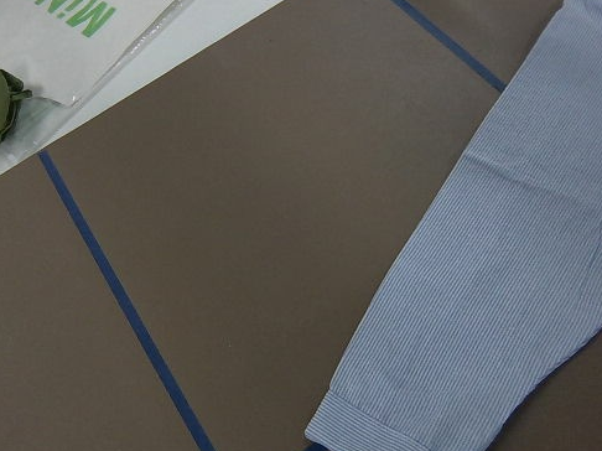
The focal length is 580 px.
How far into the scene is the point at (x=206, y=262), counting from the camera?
20.2 inches.

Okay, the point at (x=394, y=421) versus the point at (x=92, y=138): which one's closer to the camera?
The point at (x=394, y=421).

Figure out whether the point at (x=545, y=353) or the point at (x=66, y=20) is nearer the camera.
The point at (x=545, y=353).

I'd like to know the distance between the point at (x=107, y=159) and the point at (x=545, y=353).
17.1 inches.

